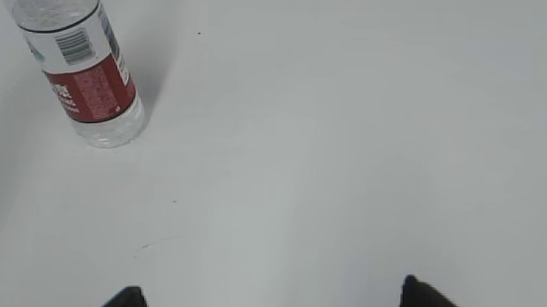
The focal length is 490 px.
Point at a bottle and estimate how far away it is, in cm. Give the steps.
Location: (83, 69)
Opposite edges: (45, 77), (118, 45)
Span in the image = √((118 - 45)² + (77 - 45)²) = 80 px
True span ≈ 5.9 cm
Depth = focal length · true span / span in the image = 490 · 5.9 / 80 = 36.1 cm
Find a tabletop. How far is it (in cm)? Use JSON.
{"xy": [356, 124], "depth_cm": 43.9}
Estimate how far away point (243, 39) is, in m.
0.52
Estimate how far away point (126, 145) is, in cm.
44.0
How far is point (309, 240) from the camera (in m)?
0.37
